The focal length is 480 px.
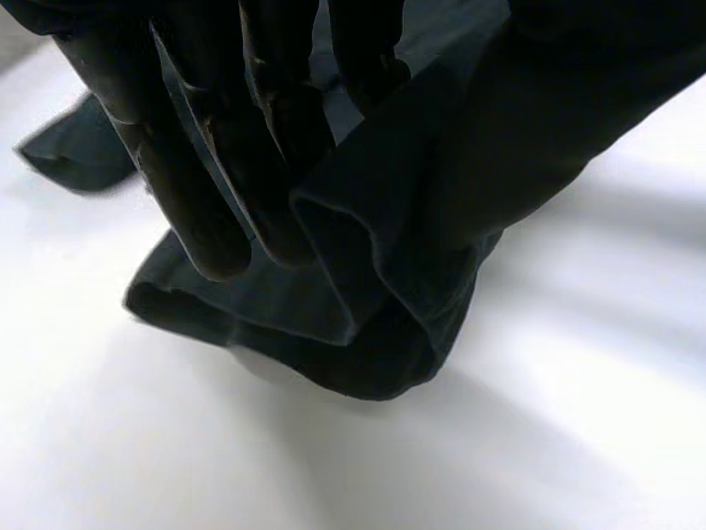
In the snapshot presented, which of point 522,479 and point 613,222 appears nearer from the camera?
point 522,479

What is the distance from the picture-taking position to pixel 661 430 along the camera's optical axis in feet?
0.562

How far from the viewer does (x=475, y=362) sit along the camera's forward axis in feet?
0.665

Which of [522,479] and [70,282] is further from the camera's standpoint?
[70,282]

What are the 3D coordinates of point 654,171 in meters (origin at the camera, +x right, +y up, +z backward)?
(0.152, 0.047, -0.239)

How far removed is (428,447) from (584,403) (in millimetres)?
63

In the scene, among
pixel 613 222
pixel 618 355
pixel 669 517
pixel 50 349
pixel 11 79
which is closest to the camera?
pixel 669 517

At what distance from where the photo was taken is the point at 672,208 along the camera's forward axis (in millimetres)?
225

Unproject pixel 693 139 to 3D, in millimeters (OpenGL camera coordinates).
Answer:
(175, 64, -244)

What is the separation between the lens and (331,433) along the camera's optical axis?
7.94 inches

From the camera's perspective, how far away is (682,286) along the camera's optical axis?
202mm

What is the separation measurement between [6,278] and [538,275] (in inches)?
14.01

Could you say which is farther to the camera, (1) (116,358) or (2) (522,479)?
(1) (116,358)

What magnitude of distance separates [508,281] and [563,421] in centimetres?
6.7

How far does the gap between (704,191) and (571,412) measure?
0.430ft

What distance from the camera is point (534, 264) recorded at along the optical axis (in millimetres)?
224

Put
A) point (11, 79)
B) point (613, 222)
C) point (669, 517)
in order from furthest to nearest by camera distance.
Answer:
point (11, 79)
point (613, 222)
point (669, 517)

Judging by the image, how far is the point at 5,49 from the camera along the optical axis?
0.675 meters

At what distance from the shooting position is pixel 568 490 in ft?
0.548

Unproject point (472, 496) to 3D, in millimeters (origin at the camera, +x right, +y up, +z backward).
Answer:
(44, -85, -173)

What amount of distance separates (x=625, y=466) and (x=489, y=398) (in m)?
0.052

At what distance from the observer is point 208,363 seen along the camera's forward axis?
0.791ft

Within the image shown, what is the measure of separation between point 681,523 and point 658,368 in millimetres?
55
